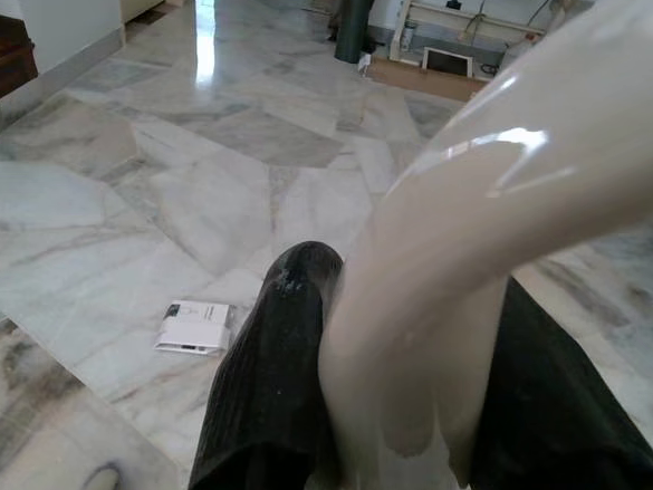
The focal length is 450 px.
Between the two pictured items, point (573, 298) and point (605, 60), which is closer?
point (605, 60)

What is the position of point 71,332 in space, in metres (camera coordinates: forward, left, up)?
(0.840, 0.484, -0.165)

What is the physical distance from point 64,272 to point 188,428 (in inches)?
17.54

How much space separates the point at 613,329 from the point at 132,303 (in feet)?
3.644

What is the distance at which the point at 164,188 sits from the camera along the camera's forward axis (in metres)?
1.202

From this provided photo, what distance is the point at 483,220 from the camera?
63 mm

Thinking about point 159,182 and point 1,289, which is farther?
point 159,182

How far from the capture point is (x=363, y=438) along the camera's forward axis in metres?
0.061

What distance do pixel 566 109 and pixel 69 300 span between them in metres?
0.999

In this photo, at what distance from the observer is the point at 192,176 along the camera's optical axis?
126.3cm

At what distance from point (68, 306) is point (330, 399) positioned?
3.184 feet

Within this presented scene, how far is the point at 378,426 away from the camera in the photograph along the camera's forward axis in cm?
6.0

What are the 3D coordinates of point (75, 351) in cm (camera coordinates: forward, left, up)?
(81.4, 46.2, -19.5)

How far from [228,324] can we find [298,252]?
0.845 metres

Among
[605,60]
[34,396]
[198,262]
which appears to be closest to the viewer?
[605,60]

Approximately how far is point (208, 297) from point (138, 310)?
13.9cm

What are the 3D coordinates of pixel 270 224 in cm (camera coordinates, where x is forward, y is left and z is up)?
(116.5, 14.5, 5.2)

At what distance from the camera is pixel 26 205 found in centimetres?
106.0

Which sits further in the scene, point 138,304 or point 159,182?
point 159,182

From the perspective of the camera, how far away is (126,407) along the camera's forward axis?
75.6 centimetres

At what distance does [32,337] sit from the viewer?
818mm

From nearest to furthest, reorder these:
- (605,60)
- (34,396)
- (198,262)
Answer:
1. (605,60)
2. (34,396)
3. (198,262)

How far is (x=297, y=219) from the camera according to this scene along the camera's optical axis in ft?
3.938
